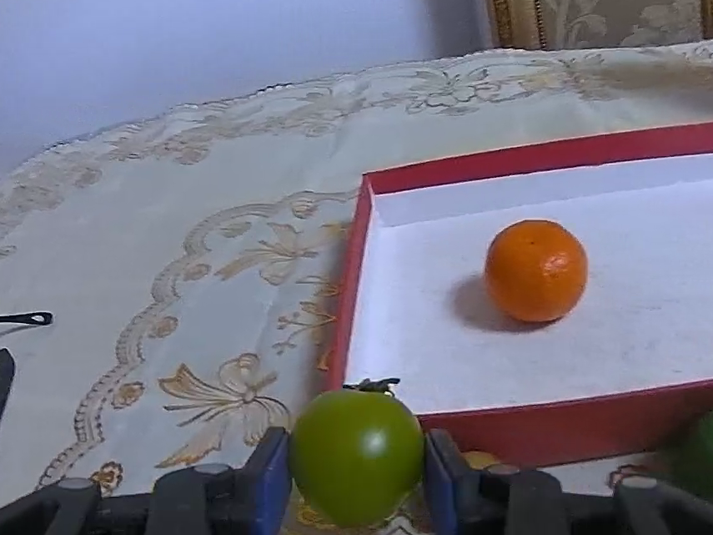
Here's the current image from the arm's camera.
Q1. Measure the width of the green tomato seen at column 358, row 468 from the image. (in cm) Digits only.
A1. 3.1

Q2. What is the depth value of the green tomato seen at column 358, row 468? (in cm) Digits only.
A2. 12.9

